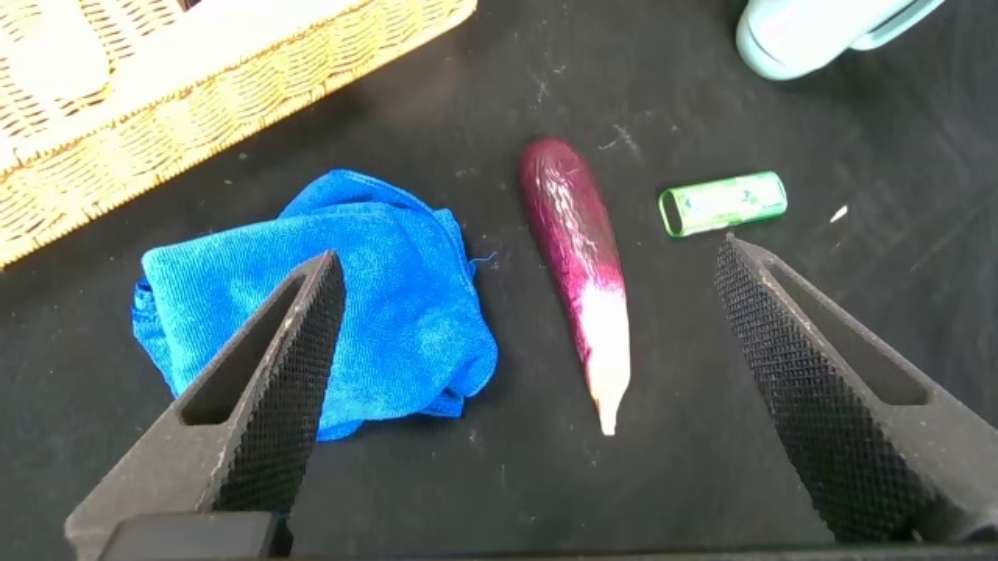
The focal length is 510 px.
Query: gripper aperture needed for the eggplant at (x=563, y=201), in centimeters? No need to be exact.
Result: 4 centimeters
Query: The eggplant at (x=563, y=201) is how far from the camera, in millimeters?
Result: 282 millimeters
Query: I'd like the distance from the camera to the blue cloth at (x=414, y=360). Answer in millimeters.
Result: 234 millimeters
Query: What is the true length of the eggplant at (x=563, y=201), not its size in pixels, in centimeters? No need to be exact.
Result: 15 centimeters
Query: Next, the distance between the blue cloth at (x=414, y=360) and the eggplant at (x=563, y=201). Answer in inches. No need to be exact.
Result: 5 inches
